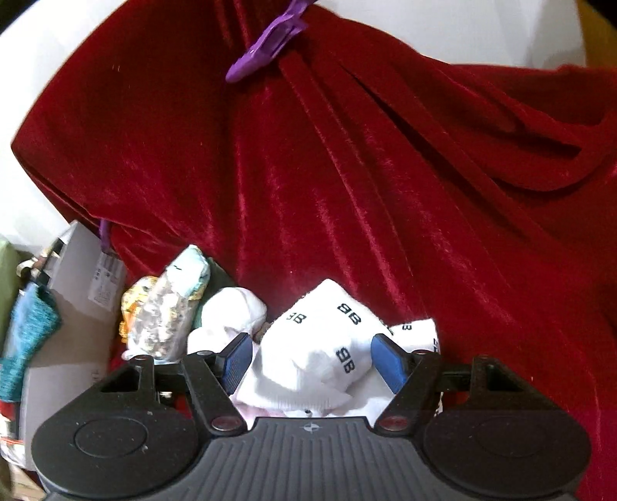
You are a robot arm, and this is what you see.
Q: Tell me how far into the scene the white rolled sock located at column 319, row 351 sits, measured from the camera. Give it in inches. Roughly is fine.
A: It's about 5 in away.
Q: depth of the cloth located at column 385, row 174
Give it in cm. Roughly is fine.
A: It's 17 cm away.
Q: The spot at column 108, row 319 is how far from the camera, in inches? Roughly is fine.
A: I'd say 13 in.
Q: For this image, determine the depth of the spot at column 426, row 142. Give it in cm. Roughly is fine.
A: Close to 17 cm.
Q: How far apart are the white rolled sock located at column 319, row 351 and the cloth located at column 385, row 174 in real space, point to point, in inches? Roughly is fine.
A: Roughly 5 in in a straight line.
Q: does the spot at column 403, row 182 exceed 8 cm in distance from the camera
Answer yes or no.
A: Yes.
